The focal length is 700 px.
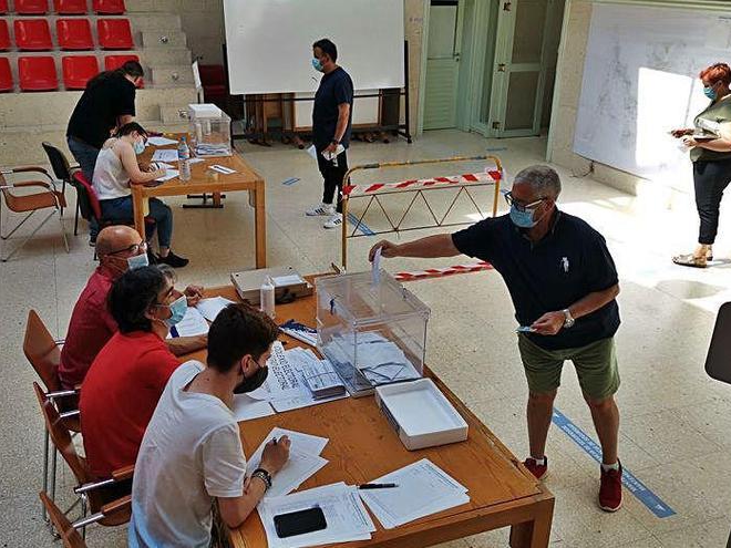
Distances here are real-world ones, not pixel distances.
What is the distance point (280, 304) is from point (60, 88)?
7267mm

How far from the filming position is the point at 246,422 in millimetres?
2501

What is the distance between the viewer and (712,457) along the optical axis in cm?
370

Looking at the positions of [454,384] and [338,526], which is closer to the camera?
[338,526]

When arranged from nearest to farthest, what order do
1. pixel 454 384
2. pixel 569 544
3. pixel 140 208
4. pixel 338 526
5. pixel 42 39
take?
pixel 338 526, pixel 569 544, pixel 454 384, pixel 140 208, pixel 42 39

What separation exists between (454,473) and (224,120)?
16.4 ft

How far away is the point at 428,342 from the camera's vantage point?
4711 mm

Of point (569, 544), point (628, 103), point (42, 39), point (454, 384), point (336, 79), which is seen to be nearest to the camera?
point (569, 544)

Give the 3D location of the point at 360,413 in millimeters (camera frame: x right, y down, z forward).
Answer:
(-19, 512, 2565)

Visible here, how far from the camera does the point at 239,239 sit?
6446mm

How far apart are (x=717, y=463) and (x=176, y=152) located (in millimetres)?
4740

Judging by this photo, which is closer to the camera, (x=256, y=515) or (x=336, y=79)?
(x=256, y=515)

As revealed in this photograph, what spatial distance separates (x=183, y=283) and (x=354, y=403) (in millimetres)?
3169

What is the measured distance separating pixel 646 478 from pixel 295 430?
2008 millimetres

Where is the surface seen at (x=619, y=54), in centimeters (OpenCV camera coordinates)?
(289, -250, 805)

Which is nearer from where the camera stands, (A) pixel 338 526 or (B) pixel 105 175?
(A) pixel 338 526

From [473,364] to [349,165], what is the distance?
4.97 metres

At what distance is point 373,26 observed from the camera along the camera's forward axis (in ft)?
32.2

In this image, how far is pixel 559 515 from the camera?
10.6ft

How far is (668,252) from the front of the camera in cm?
642

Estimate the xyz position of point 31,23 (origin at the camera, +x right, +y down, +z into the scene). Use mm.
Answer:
(-4691, -3516, 9675)

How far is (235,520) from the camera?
2.01m

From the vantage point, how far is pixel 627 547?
10.1 ft
